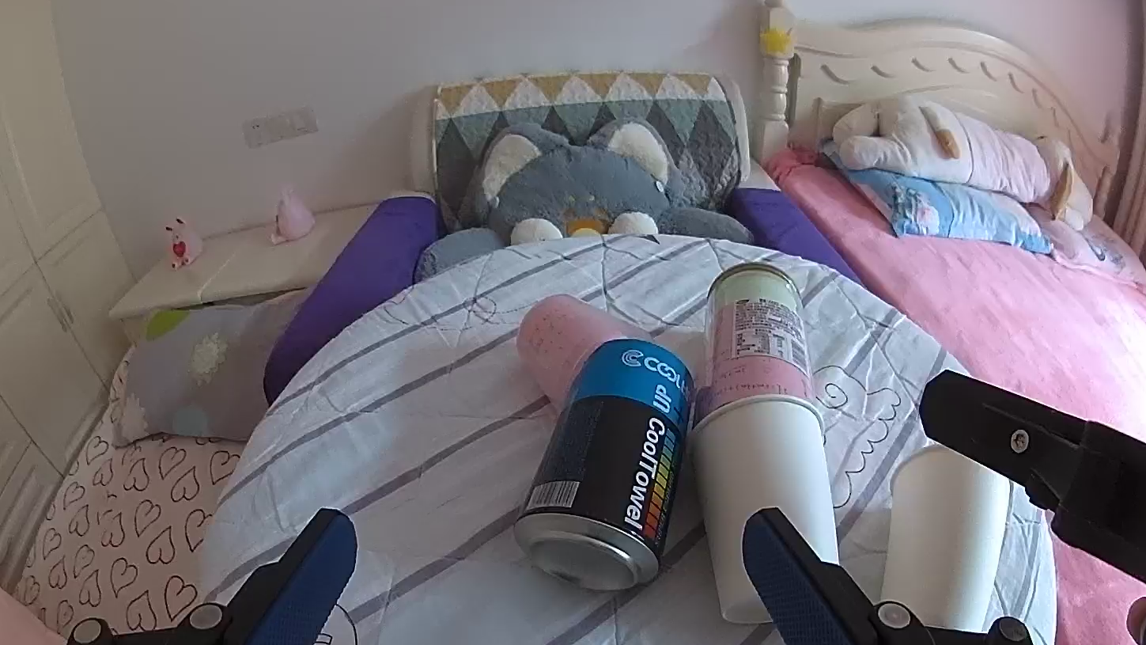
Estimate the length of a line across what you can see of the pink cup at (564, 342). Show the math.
True size: about 5.7 cm
Endpoints: (529, 371), (604, 311)
Apparent size = sqrt((604 - 529)^2 + (371 - 311)^2) = 96 px
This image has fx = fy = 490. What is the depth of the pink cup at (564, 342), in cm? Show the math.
Distance from the camera = focal length * true size / apparent size = 490 * 5.7 / 96 = 29.1 cm
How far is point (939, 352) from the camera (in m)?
0.31
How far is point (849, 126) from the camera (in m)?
0.89
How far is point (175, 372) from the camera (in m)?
0.87
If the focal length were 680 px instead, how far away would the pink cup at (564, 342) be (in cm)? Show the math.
Distance from the camera = focal length * true size / apparent size = 680 * 5.7 / 96 = 40.4 cm
